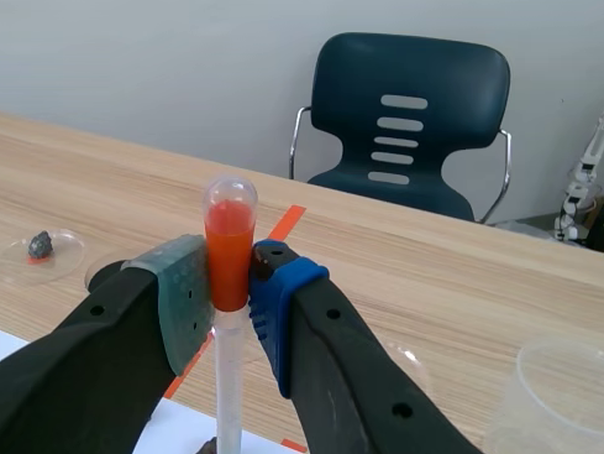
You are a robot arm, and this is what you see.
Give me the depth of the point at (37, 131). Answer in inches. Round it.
30 inches
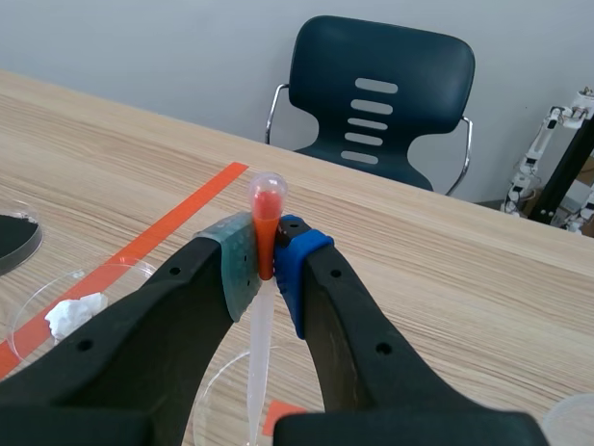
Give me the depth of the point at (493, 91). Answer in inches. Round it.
51 inches
